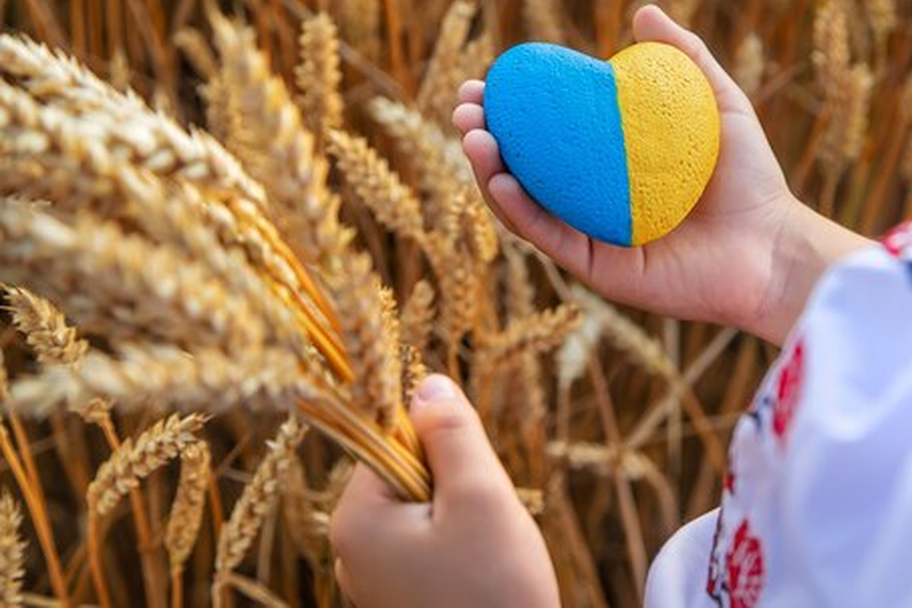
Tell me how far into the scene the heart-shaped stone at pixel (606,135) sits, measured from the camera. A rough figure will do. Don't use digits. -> Sixty-four centimetres
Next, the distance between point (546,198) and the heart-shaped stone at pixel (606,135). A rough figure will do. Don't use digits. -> Three centimetres
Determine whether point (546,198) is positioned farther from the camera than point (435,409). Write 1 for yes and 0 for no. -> 1
